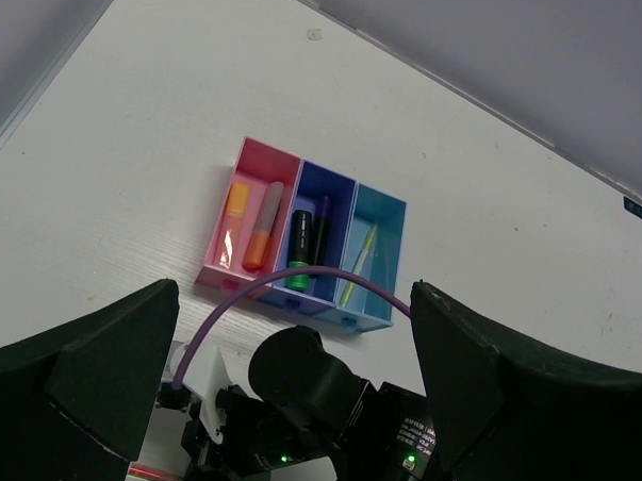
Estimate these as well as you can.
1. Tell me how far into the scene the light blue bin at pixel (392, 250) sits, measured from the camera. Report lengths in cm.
It's 53.7 centimeters away.
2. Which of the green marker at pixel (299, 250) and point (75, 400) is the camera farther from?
The green marker at pixel (299, 250) is deeper.
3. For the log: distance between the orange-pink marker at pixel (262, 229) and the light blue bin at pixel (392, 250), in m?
About 0.167 meters.
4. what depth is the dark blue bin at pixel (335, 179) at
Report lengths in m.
Somewhere near 0.531 meters.
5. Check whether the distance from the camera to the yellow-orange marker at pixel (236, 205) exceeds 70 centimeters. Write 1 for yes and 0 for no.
0
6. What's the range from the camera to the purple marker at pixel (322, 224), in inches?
21.4 inches or so.
